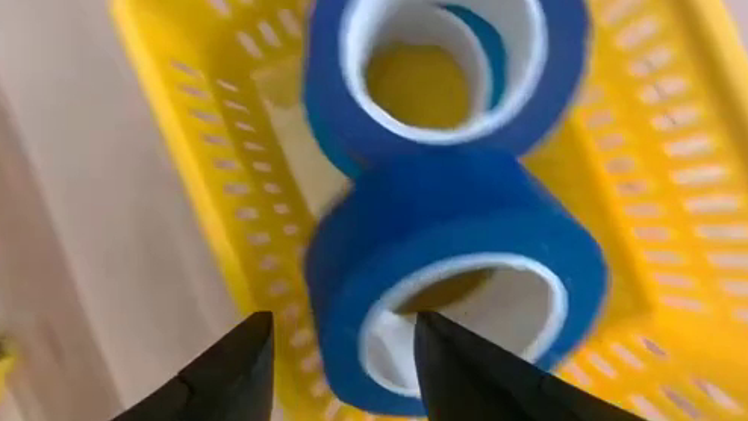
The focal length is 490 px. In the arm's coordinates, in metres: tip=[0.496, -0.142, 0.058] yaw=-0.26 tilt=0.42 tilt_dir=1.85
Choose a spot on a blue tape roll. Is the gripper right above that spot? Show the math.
Blue tape roll: pixel (462, 261)
Where the gripper would land: (350, 330)
Gap right in the image ≈ 0.023 m
Gap up in the image ≈ 0.015 m
Image right, in the arm's axes = (cos(yaw), sin(yaw)) = (cos(-0.26), sin(-0.26)) = (0.966, -0.257)
Image up, in the arm's axes = (-sin(yaw), cos(yaw)) = (0.257, 0.966)
Move = gap right · image right + gap up · image up = 0.023 · (0.966, -0.257) + 0.015 · (0.257, 0.966) = (0.026, 0.009) m
Goal = tip + move = (0.496, -0.142) + (0.026, 0.009) = (0.522, -0.133) m
Length of the move = √(0.026² + 0.009²) = 0.028 m
Lined up (within 0.02 m)? 0.028 ≥ 0.02, so no
